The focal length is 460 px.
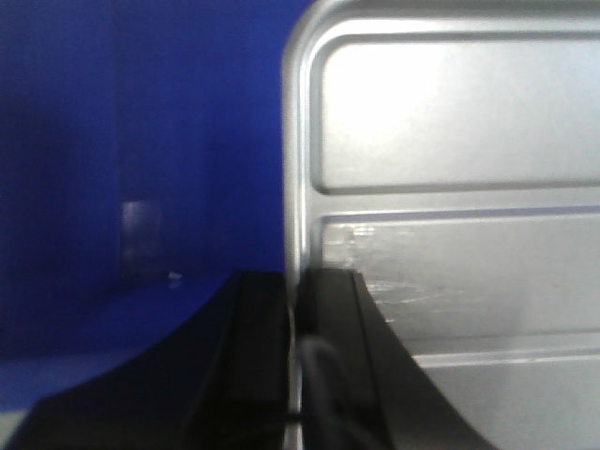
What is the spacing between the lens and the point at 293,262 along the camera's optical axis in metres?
0.116

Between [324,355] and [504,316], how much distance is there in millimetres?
81

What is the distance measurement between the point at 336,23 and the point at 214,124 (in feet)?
0.776

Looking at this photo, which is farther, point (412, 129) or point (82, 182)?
point (82, 182)

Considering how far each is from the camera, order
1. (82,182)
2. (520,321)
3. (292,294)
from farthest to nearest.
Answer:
(82,182) > (520,321) > (292,294)

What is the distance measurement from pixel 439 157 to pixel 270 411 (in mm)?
81

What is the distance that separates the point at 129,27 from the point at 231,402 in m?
0.326

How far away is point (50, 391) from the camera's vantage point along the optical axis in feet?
0.507

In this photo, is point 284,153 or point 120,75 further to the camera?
point 120,75

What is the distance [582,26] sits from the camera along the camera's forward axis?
11.9cm

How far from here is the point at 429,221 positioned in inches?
5.00

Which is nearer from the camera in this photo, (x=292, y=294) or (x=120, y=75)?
(x=292, y=294)

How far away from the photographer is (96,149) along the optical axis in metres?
0.315

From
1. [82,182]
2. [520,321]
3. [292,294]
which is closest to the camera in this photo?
[292,294]

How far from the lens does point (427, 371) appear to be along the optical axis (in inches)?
5.20

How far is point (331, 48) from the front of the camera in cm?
11.6

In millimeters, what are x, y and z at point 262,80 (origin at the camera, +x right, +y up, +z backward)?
(-20, 92, -344)

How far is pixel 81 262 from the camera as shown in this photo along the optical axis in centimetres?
29.6

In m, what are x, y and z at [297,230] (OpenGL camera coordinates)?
(0.002, -0.007, -0.117)

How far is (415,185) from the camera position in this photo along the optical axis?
12.5 cm

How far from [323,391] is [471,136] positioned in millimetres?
81

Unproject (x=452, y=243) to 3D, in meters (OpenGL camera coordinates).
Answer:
(0.045, -0.011, -0.129)

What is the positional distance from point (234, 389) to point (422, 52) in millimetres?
92
